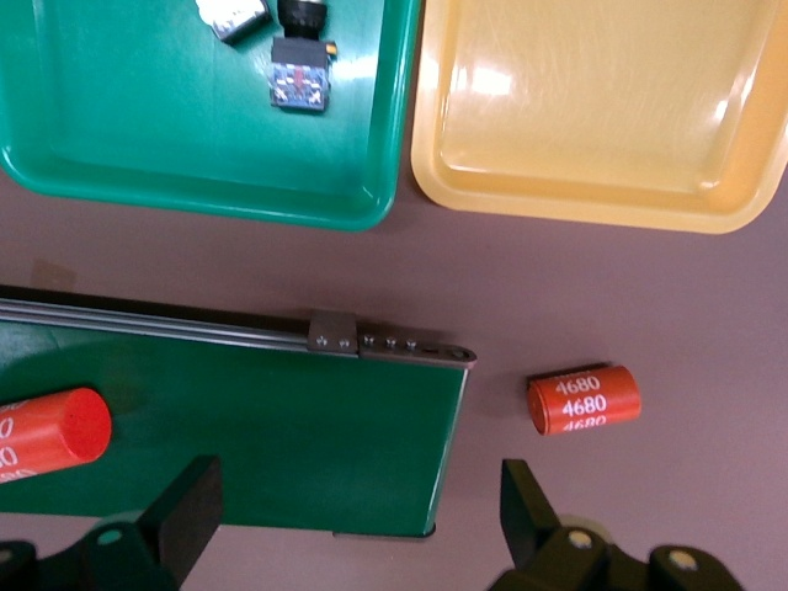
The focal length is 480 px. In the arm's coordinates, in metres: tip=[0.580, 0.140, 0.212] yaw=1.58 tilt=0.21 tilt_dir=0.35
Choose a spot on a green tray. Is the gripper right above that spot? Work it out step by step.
Green tray: pixel (127, 105)
Where the gripper would land: (359, 287)
Offset right in the picture ≈ -0.149 m
Offset up in the picture ≈ 0.131 m
Picture right, in the arm's axes = (cos(yaw), sin(yaw)) = (cos(1.58), sin(1.58)) = (-0.009, 1.000)
Picture up, in the arm's axes = (-sin(yaw), cos(yaw)) = (-1.000, -0.009)
Move = offset right × picture right + offset up × picture up = -0.149 × (-0.009, 1.000) + 0.131 × (-1.000, -0.009) = (-0.130, -0.150) m
Goal = tip + move = (0.580, 0.140) + (-0.130, -0.150) = (0.450, -0.010) m
Length of the move = √((-0.130)² + (-0.150)²) = 0.198 m
Lined up (within 0.02 m)? 0.198 ≥ 0.02, so no
